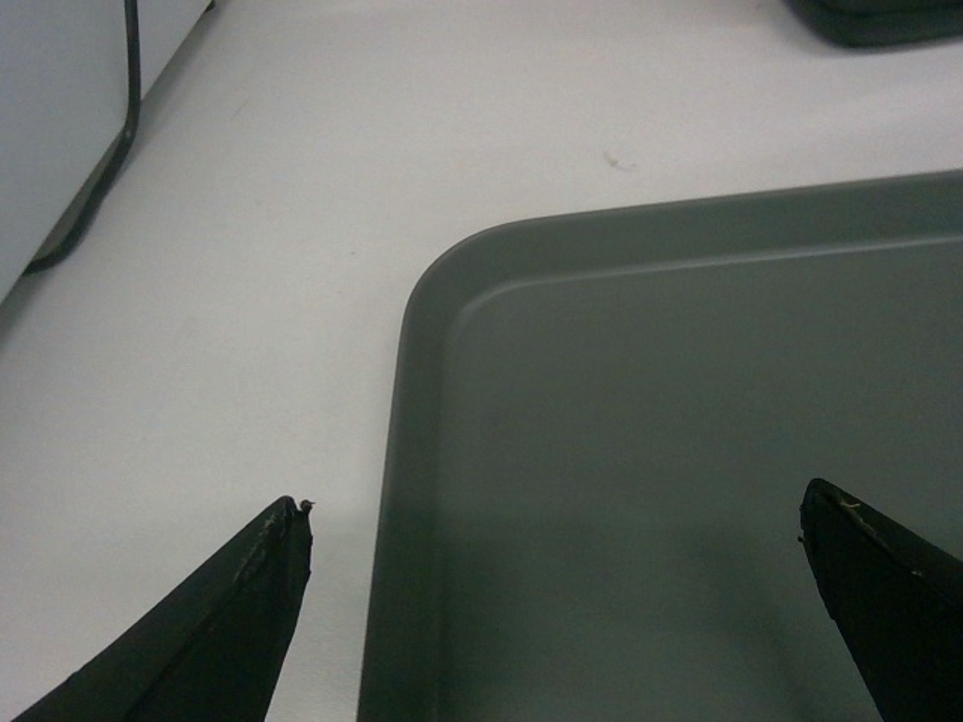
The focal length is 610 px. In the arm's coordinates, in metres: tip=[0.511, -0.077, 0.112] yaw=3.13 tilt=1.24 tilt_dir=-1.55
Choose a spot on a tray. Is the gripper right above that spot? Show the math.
Tray: at (626, 387)
Spot straight below the gripper: (553, 589)
Offset right in the picture ≈ 0.023 m
Offset up in the picture ≈ 0.052 m
Picture right, in the arm's axes = (cos(yaw), sin(yaw)) = (cos(3.13), sin(3.13)) = (-1.000, 0.012)
Picture up, in the arm's axes = (-sin(yaw), cos(yaw)) = (-0.012, -1.000)
Move = offset right × picture right + offset up × picture up = 0.023 × (-1.000, 0.012) + 0.052 × (-0.012, -1.000) = (-0.024, -0.052) m
Goal = tip + move = (0.511, -0.077) + (-0.024, -0.052) = (0.487, -0.129) m
Length of the move = √((-0.024)² + (-0.052)²) = 0.057 m
Lined up (within 0.02 m)? 0.057 ≥ 0.02, so no
